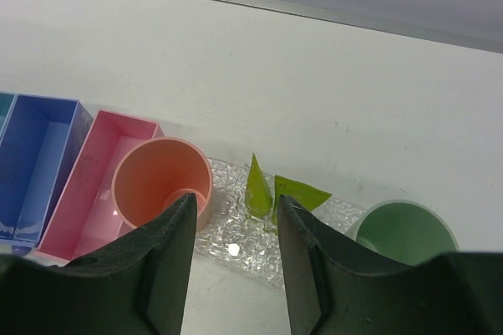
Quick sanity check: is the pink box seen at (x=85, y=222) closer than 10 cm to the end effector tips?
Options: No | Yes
No
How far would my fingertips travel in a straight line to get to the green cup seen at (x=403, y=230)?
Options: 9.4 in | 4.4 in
9.4 in
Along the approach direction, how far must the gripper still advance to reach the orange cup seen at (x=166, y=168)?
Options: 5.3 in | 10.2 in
5.3 in
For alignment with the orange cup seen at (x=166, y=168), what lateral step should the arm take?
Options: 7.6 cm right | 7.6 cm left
7.6 cm left
